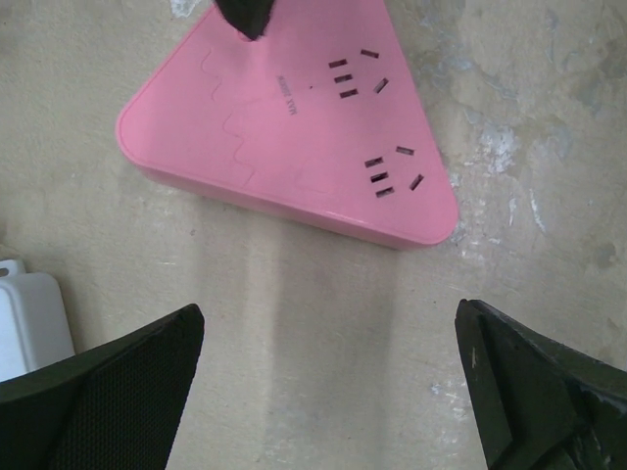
does the point at column 356, row 165 exceed 12in in distance from the camera
No
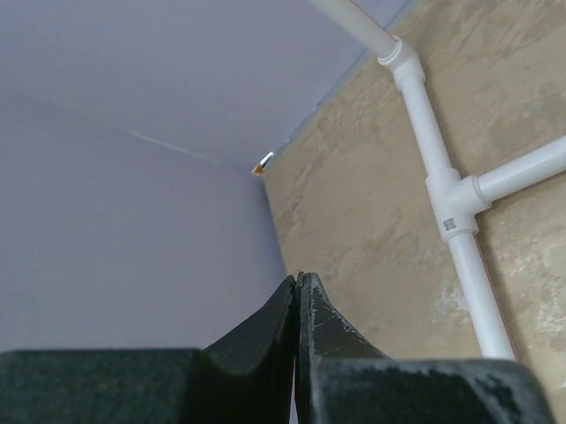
does the point at column 485, row 224 exceed 8in in distance from the camera
Yes
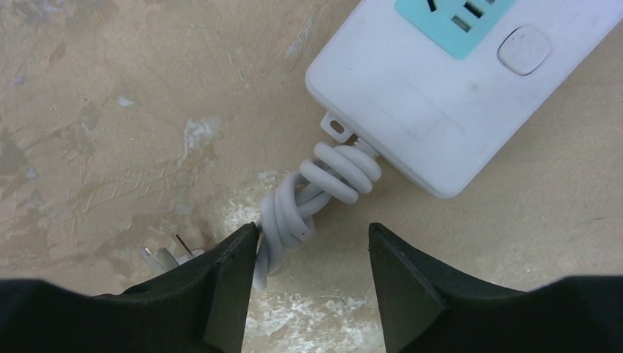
does the point at column 214, row 90 exceed 3in in distance from the camera
Yes
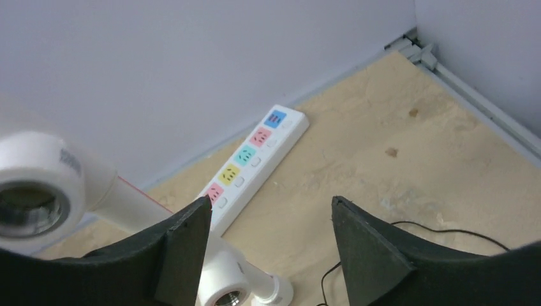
does the point at column 300, row 47 exceed 30in in distance from the camera
No
